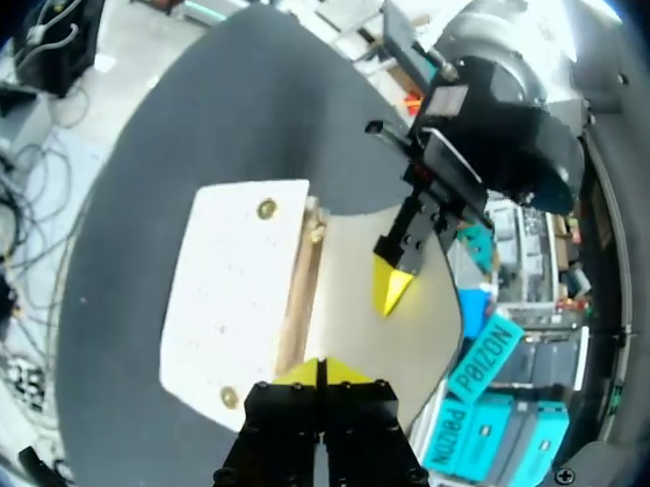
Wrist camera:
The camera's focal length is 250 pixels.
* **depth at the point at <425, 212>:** 14.4 cm
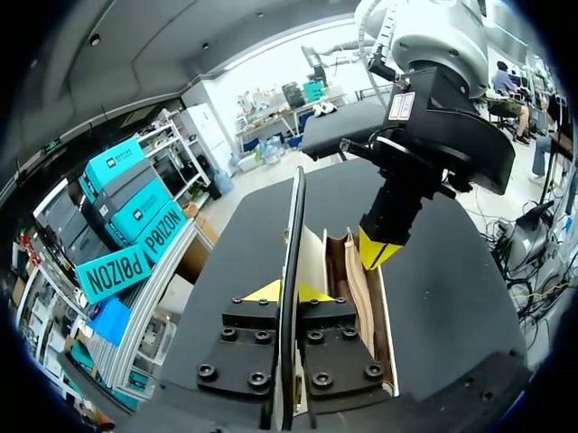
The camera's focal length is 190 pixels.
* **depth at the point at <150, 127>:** 245.7 cm
